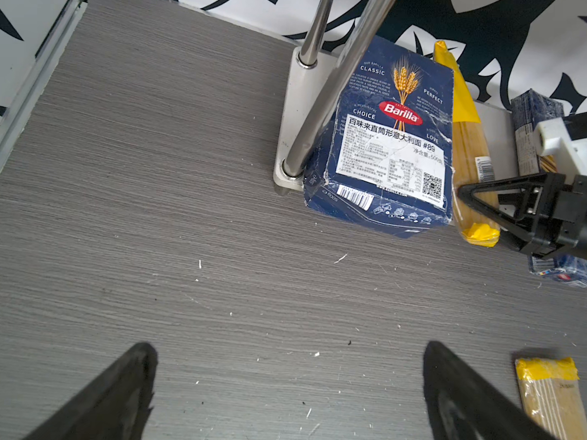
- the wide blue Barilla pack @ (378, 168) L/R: right
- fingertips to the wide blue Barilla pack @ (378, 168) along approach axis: 201 millimeters
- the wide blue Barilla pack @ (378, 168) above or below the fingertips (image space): above
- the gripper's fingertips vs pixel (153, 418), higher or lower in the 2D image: higher
